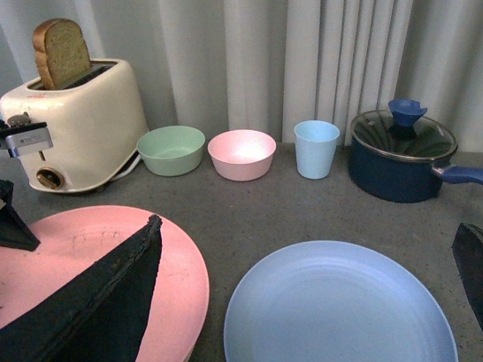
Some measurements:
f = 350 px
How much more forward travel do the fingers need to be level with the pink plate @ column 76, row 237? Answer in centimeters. 24.4 centimeters
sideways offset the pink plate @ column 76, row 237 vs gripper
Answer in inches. 10.0 inches to the left
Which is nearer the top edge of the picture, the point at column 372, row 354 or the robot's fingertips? the robot's fingertips
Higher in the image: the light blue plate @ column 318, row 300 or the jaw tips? the jaw tips
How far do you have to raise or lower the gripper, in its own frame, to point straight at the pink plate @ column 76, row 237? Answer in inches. 9.3 inches down
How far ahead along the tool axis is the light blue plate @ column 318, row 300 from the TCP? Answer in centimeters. 18.1 centimeters
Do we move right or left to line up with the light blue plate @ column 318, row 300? right
